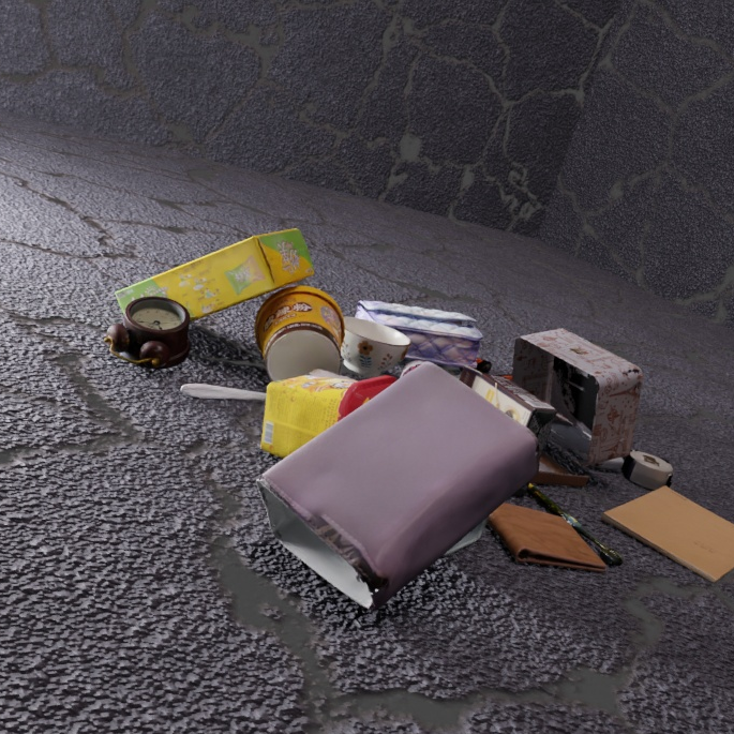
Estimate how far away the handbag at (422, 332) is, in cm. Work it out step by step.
Opposite edges: (355, 315), (482, 335)
Physical size parallel to the image plane ~ 20.6 cm
Size in pixels = sqrt((482 - 355)**2 + (335 - 315)**2) = 129 px
Focal length ~ 980 px
Depth = focal length * physical size / size in pixels = 980 * 20.6 / 129 = 156.5 cm
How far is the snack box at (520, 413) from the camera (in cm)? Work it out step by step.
Opposite edges: (461, 369), (545, 481)
Physical size parallel to the image plane ~ 16.5 cm
Size in pixels = sqrt((545 - 461)**2 + (481 - 369)**2) = 140 px
Depth = focal length * physical size / size in pixels = 980 * 16.5 / 140 = 115.5 cm
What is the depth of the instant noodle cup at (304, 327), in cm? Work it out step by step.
Opposite edges: (299, 285), (298, 375)
Physical size parallel to the image plane ~ 11.5 cm
Size in pixels = sqrt((299 - 298)**2 + (375 - 285)**2) = 90 px
Depth = focal length * physical size / size in pixels = 980 * 11.5 / 90 = 125.2 cm
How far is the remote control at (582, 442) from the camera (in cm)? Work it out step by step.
Opposite edges: (549, 426), (619, 470)
Physical size parallel to the image plane ~ 11.8 cm
Size in pixels = sqrt((619 - 549)**2 + (470 - 426)**2) = 83 px
Depth = focal length * physical size / size in pixels = 980 * 11.8 / 83 = 139.3 cm
